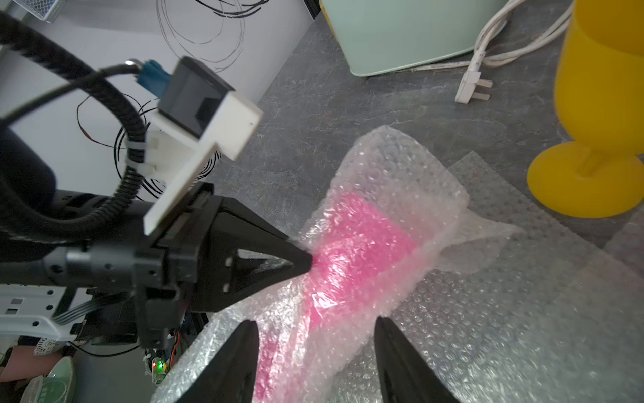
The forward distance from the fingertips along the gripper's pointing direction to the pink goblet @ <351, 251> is 77 mm.
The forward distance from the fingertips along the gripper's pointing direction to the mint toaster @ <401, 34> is 314 mm.
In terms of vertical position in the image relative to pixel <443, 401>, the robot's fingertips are further up.
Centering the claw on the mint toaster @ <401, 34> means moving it 115 mm to the right and 141 mm up.
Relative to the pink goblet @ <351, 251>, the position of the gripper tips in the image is lower.
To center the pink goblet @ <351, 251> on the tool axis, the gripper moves 26 mm to the right and 22 mm down.
